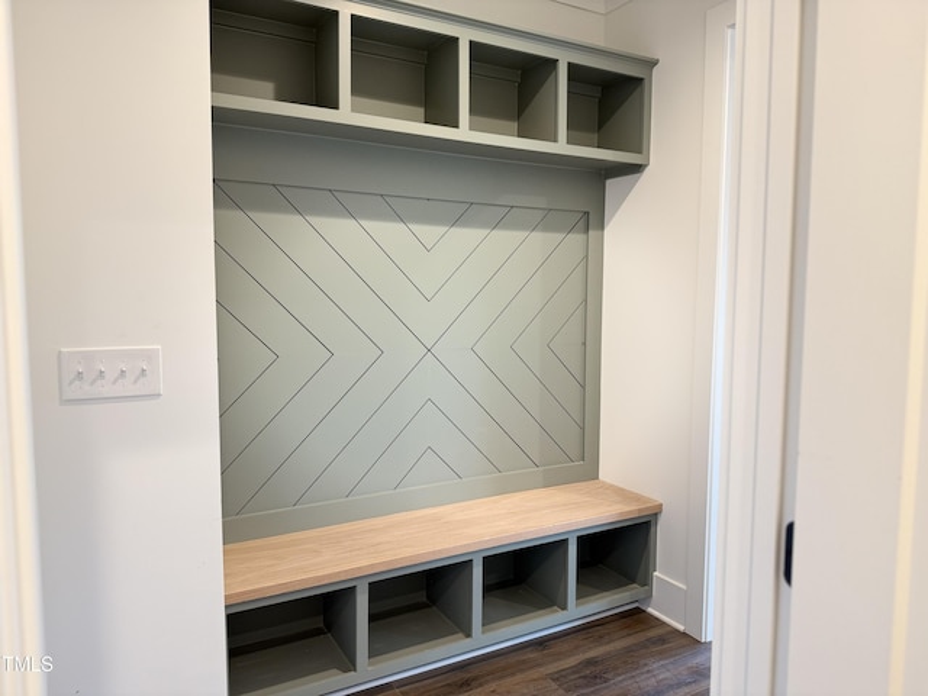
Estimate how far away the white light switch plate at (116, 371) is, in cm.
165.2
